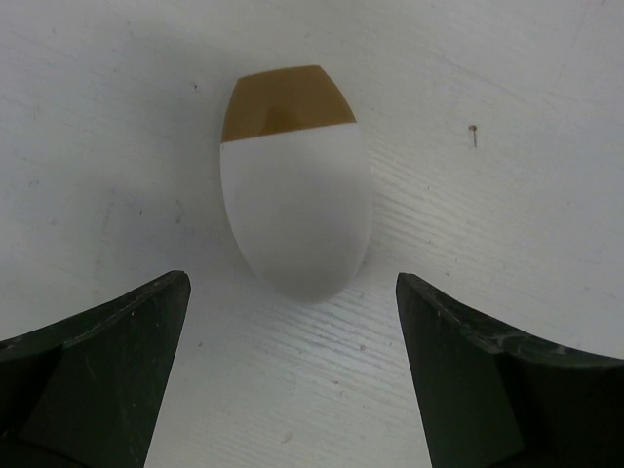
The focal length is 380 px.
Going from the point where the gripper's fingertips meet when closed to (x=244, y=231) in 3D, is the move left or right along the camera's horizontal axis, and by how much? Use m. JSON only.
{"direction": "left", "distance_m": 0.021}

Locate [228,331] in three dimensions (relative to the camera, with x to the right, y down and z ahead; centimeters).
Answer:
(-3.8, 4.6, 18.9)

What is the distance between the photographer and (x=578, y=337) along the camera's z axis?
0.19 meters

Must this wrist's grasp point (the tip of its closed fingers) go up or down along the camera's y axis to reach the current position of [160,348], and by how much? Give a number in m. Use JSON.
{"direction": "down", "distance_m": 0.019}

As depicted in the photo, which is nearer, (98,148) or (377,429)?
(98,148)

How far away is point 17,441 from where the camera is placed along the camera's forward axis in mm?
66

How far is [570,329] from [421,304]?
4.88 inches

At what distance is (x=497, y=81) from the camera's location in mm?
167

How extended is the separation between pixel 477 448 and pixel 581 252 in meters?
0.14

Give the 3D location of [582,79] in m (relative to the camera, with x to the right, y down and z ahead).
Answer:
(0.123, -0.070, 0.168)

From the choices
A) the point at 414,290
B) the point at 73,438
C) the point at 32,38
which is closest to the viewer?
the point at 73,438

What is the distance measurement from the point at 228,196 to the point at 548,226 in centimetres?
15.0

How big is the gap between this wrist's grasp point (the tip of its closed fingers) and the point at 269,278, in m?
0.03

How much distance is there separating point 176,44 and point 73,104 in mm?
54

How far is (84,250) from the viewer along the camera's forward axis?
181 mm

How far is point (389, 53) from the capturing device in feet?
0.54

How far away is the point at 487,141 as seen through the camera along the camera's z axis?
0.17m

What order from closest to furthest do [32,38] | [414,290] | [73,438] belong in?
[73,438] < [414,290] < [32,38]

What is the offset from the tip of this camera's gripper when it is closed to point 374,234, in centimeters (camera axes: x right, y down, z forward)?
(3.8, -1.8, 3.1)

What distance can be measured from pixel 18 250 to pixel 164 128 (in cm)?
9.3

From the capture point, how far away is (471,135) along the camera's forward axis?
0.564 feet

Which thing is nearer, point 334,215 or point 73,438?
point 73,438

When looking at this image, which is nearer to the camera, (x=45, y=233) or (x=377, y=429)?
(x=45, y=233)

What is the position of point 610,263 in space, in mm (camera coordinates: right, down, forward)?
(149, 13, 184)

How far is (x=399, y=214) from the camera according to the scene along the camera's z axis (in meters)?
0.18

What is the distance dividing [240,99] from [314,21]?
49 mm

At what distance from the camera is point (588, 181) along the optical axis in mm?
176
